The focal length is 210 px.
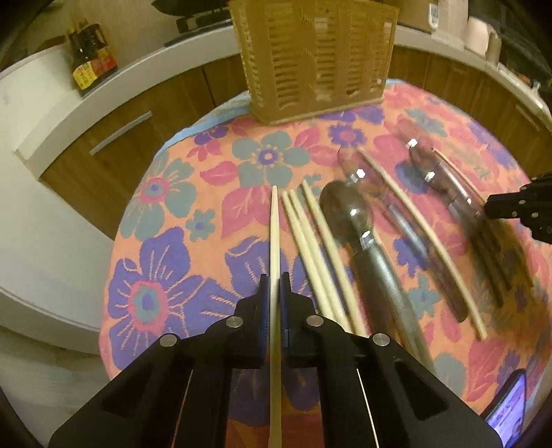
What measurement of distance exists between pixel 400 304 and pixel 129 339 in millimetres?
194

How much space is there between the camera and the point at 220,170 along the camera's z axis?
0.186 metres

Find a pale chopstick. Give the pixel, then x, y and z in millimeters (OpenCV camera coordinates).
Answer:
(274,234), at (-1, 4, 145)

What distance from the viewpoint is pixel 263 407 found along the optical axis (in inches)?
3.65

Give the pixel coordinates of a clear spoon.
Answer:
[358, 172]

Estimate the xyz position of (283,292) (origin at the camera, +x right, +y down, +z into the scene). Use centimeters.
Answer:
(0.4, 3.2, 10.4)

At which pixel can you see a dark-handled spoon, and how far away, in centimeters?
(348, 214), 14.3 centimeters

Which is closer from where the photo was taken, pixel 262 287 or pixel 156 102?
pixel 262 287

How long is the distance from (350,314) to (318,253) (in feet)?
0.147

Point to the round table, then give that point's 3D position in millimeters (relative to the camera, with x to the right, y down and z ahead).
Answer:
(165, 214), at (-96, -13, 167)

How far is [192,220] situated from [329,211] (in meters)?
0.106

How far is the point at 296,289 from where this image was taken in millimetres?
128

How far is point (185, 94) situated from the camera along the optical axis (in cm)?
27.9

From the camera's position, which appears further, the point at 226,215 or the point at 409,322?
the point at 226,215

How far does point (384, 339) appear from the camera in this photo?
0.064m

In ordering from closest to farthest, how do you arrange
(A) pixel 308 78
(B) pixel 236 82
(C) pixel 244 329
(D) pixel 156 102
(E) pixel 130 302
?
(C) pixel 244 329, (E) pixel 130 302, (A) pixel 308 78, (D) pixel 156 102, (B) pixel 236 82

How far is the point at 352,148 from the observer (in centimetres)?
18.5

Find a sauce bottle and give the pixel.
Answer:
(86, 58)

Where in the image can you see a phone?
[507,410]

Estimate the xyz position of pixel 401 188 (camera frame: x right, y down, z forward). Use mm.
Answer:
(108, -34, 157)

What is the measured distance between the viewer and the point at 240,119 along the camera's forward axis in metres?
0.226

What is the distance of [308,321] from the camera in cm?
8.0

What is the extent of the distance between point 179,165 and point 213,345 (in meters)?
0.187
